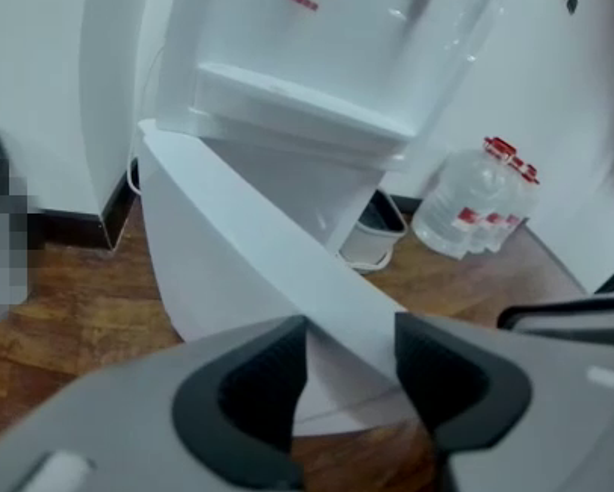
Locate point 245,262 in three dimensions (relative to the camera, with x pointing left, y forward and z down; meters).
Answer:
(0.033, 0.125, 0.009)

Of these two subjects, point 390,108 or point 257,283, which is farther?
point 390,108

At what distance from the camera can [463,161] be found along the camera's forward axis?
0.719m

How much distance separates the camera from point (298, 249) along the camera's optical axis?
132mm

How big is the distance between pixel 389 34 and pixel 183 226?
250 millimetres

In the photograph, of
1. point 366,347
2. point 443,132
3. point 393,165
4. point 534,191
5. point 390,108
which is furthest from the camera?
point 534,191

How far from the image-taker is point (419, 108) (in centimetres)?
21.0

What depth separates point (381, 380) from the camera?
0.357 feet

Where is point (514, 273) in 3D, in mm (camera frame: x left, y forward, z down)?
(-1138, 983, 200)

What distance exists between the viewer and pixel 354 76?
0.182m

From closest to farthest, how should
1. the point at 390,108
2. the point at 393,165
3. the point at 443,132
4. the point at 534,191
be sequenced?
the point at 390,108 < the point at 393,165 < the point at 443,132 < the point at 534,191

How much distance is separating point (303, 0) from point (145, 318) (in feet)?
1.700

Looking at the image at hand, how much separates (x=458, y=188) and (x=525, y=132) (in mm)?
688

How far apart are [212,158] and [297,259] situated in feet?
0.319

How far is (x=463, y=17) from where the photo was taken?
13.2cm

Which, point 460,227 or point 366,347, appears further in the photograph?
point 460,227

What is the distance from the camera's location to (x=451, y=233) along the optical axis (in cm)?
79.4

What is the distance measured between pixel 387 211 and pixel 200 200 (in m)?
0.588

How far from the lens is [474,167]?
68.2 cm

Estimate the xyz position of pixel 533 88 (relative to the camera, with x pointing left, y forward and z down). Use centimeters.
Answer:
(-105.1, 59.3, -69.5)

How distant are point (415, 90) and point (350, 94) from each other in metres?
0.080

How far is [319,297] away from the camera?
0.398 ft

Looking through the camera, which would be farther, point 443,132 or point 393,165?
point 443,132
